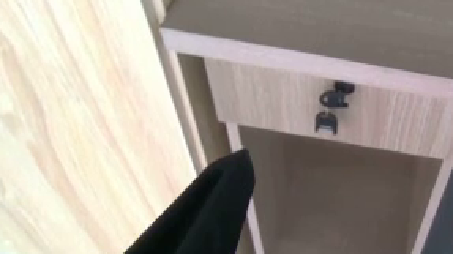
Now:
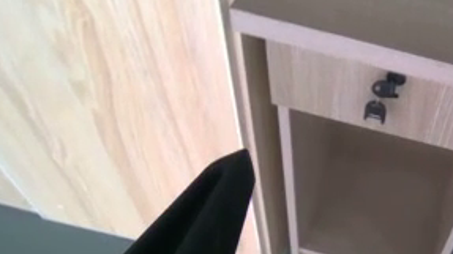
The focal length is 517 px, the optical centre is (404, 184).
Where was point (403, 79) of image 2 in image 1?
[351, 88]
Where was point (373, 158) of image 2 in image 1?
[335, 162]
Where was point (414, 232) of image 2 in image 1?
[383, 234]
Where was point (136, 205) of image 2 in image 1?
[89, 234]
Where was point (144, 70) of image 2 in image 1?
[77, 97]
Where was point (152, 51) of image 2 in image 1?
[82, 77]
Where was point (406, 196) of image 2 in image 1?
[372, 197]
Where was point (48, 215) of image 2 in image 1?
out of view
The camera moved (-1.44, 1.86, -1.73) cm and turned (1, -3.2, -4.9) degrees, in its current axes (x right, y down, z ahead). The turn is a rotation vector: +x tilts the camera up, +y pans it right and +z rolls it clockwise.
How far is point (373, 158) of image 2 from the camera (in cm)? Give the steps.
Match in image 1: (335, 162)
Lens distortion: small
Without the rotation = (335, 162) rotated by (-1, 3.2, 4.9) degrees = (366, 167)
Disparity in y = 167 − 158 = 9 px, too small to triangulate
Depth ≈ 113.3 cm
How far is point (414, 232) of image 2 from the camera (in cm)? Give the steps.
Match in image 1: (383, 234)
Lens distortion: small
Without the rotation = (383, 234) rotated by (-1, 3.2, 4.9) degrees = (407, 242)
Disparity in y = 242 − 232 = 10 px
Pixels from centre = 242 − 184 = 58 px
Depth = (focal length × move down − pixels from centre × move ahead) / disparity = (517 × 1.86 − 58 × (-1.73)) / 10 = (961.62 − (-100.34)) / 10 = 1061.96 / 10 = 106.2 cm
